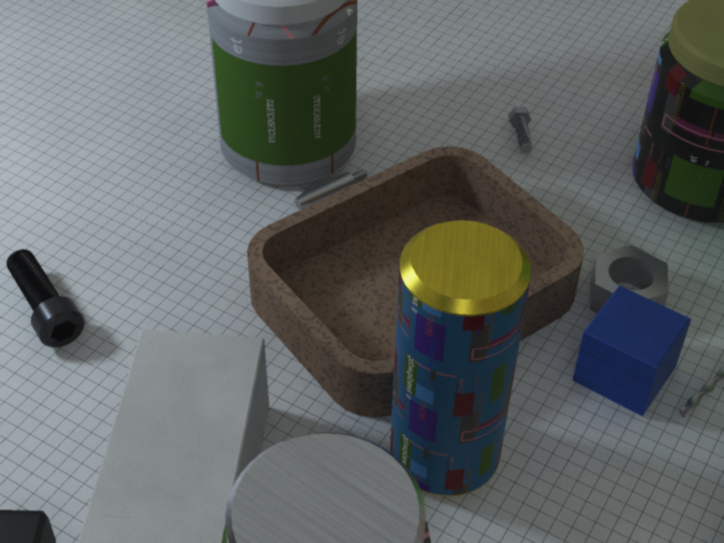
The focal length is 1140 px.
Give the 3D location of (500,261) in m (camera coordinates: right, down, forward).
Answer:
(0.055, -0.004, 0.456)

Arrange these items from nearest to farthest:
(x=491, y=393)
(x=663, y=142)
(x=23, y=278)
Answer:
(x=491, y=393) → (x=23, y=278) → (x=663, y=142)

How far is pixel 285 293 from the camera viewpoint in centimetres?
57.9

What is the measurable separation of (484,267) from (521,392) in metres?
0.145

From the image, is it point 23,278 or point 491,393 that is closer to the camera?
point 491,393

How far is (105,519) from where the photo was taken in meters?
0.464

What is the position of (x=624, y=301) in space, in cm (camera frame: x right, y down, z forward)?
(13.2, 1.5, 57.1)

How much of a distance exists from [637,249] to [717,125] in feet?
0.258

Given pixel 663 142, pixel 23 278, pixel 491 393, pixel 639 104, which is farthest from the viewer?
pixel 639 104

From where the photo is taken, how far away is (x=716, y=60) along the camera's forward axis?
596mm

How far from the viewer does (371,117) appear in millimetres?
736

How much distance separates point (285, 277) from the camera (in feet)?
2.068

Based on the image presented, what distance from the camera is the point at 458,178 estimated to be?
668 mm

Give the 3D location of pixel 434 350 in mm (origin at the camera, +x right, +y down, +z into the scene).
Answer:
(29, 32, 461)

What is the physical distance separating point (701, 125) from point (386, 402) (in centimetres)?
23.2

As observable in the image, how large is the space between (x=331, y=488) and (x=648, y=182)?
1.248 feet

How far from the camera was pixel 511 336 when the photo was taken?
0.463m

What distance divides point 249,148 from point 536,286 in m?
0.193

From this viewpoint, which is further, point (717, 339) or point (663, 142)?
point (663, 142)

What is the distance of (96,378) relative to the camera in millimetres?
583

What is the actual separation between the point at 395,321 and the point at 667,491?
16.4 cm

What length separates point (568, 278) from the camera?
23.39 inches
